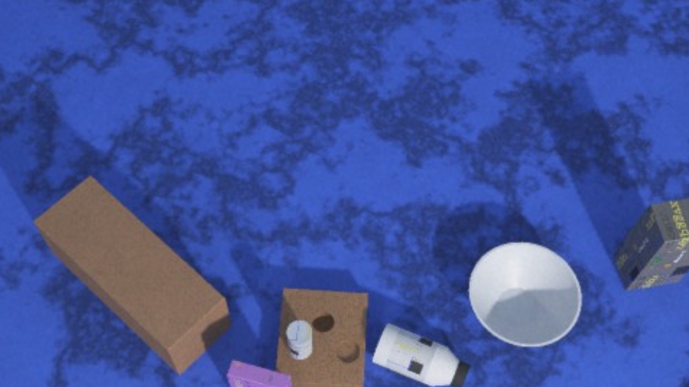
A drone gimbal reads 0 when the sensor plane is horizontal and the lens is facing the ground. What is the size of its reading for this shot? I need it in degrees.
around 29 degrees

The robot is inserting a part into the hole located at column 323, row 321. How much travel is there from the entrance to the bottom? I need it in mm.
around 14 millimeters

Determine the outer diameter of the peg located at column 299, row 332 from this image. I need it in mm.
around 27 millimeters

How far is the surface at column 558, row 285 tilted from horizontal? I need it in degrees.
around 48 degrees

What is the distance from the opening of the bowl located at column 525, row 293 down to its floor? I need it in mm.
around 42 millimeters

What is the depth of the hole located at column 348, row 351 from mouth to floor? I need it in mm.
around 5 millimeters

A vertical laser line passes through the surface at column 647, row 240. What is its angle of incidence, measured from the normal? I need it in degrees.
around 90 degrees

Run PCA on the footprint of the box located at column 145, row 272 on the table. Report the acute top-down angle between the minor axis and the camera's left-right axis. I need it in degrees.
around 50 degrees

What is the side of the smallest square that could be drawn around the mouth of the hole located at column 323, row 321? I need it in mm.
around 25 millimeters

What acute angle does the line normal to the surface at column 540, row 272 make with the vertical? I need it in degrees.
around 47 degrees

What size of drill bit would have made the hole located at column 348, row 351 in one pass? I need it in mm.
around 26 millimeters

